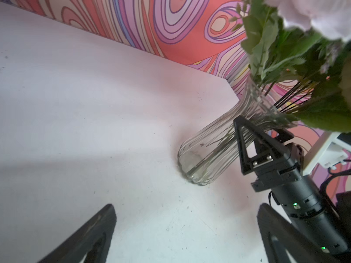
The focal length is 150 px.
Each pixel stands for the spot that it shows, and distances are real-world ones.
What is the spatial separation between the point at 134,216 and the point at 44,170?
0.14 m

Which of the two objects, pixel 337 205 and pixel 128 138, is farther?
pixel 128 138

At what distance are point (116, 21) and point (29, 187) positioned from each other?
46.5 cm

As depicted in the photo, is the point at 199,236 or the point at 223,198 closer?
the point at 199,236

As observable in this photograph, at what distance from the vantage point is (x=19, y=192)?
7.73 inches

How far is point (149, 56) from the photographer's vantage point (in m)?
0.52

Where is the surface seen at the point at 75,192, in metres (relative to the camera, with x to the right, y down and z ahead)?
(-0.141, 0.081, 0.221)

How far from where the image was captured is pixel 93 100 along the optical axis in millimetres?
316

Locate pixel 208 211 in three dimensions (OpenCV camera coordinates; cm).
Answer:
(7.1, 15.7, 30.5)

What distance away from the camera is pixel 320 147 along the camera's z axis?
173mm

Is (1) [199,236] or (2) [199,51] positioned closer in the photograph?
(1) [199,236]

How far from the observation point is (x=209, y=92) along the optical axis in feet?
1.98

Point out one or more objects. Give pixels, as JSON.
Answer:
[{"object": "glass vase", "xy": [207, 157]}]

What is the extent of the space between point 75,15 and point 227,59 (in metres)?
0.63

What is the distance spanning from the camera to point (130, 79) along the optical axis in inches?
16.03

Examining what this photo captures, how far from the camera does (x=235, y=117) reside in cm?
24.1

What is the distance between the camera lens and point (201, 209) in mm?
300

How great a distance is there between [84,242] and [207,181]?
26.6cm
